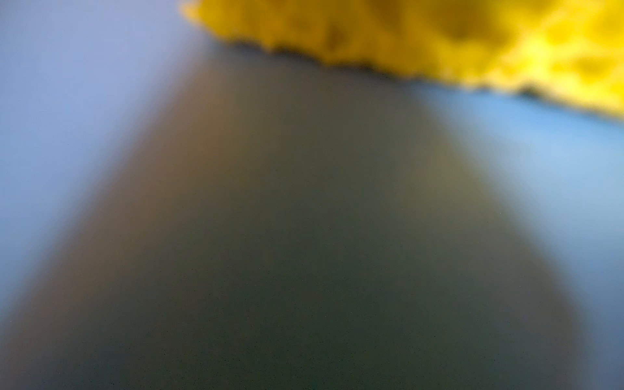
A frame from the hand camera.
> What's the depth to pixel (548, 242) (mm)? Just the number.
68
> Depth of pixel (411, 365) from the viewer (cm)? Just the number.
5
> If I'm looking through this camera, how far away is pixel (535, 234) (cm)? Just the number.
7
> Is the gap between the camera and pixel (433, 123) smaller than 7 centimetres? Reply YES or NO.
NO
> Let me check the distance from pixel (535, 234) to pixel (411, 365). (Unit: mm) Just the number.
56
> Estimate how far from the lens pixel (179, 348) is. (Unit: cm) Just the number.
5
